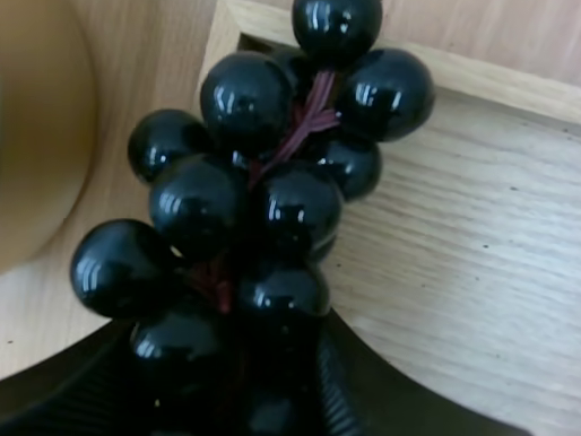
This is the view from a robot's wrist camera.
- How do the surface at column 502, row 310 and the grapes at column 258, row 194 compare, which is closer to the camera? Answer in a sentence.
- The grapes at column 258, row 194 are the nearer one.
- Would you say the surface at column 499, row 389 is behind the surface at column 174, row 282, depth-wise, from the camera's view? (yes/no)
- Yes.
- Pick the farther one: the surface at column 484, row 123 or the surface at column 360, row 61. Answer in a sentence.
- The more distant is the surface at column 484, row 123.
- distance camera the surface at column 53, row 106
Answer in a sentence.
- I'd estimate 11.5 centimetres.
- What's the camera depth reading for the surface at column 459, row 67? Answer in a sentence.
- Its depth is about 10.7 centimetres.
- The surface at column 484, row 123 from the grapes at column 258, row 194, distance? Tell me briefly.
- approx 7.0 centimetres
